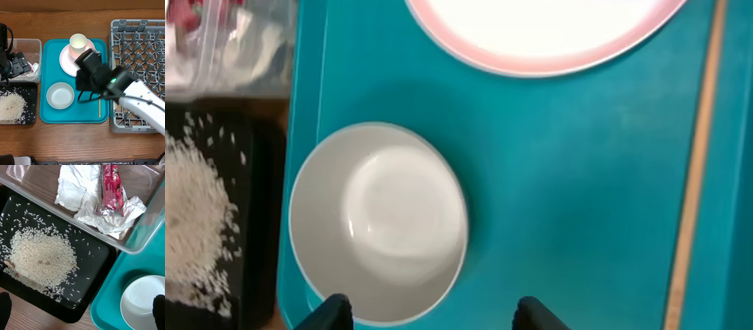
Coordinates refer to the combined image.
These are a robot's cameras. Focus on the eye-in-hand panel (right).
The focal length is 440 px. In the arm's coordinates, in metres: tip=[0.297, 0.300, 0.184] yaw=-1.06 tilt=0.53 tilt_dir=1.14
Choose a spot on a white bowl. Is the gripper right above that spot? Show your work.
White bowl: at (380, 222)
Where the gripper would land: (533, 214)
Offset right in the picture: about -0.105 m
Offset up in the picture: about -0.011 m
Picture right, in the arm's axes = (cos(yaw), sin(yaw)) = (cos(-1.06), sin(-1.06)) = (0.489, -0.872)
Picture up, in the arm's axes = (-sin(yaw), cos(yaw)) = (0.872, 0.489)
Move = offset right * picture right + offset up * picture up = -0.105 * (0.489, -0.872) + (-0.011) * (0.872, 0.489) = (-0.061, 0.086) m
Goal = tip + move = (0.297, 0.300) + (-0.061, 0.086) = (0.236, 0.386) m
Distance to move = sqrt((-0.061)^2 + 0.086^2) = 0.105 m
Lined up (within 0.02 m)? 0.105 >= 0.02, so no
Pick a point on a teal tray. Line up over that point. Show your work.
Teal tray: at (583, 229)
Where the gripper would land: (533, 214)
Offset right in the picture: about 0.030 m
Offset up in the picture: about -0.008 m
Picture right, in the arm's axes = (cos(yaw), sin(yaw)) = (cos(-1.06), sin(-1.06)) = (0.489, -0.872)
Picture up, in the arm's axes = (-sin(yaw), cos(yaw)) = (0.872, 0.489)
Move = offset right * picture right + offset up * picture up = 0.030 * (0.489, -0.872) + (-0.008) * (0.872, 0.489) = (0.008, -0.030) m
Goal = tip + move = (0.297, 0.300) + (0.008, -0.030) = (0.305, 0.270) m
Distance to move = sqrt(0.008^2 + (-0.030)^2) = 0.031 m
Lined up already (within 0.02 m)? 0.031 >= 0.02, so no
